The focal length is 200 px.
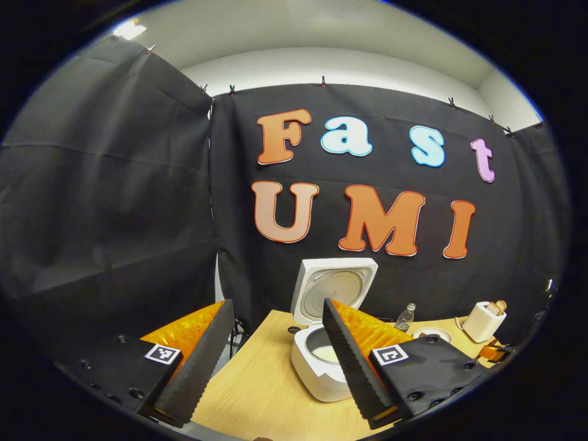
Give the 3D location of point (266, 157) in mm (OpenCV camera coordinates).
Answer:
(-133, -357, 914)

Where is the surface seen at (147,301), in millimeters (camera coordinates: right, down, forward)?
(-538, 349, 520)

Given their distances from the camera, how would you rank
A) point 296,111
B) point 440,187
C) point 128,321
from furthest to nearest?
point 296,111 > point 440,187 > point 128,321

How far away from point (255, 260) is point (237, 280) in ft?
0.633

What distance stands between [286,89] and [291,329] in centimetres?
136.9

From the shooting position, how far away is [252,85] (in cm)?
91.7

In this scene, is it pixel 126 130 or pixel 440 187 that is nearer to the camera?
pixel 126 130

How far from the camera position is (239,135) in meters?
0.947

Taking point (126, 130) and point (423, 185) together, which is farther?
point (423, 185)

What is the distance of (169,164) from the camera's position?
68.4 centimetres

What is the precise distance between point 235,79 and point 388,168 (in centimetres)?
113.4

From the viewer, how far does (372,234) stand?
801 millimetres

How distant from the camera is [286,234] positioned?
91.4 cm

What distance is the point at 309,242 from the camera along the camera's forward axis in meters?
0.884

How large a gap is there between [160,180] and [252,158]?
0.473 metres

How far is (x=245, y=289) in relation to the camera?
106.2 centimetres

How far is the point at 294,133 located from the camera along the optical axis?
87.3 cm

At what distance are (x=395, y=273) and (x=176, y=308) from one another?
1.000 meters

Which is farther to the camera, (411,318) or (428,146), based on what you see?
(428,146)

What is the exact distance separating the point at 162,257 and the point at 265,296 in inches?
24.30

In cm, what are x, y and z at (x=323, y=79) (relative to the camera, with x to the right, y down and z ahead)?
(19.0, -90.4, 82.4)

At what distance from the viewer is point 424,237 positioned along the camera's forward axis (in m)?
0.742

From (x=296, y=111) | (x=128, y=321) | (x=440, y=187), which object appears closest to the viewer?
(x=128, y=321)
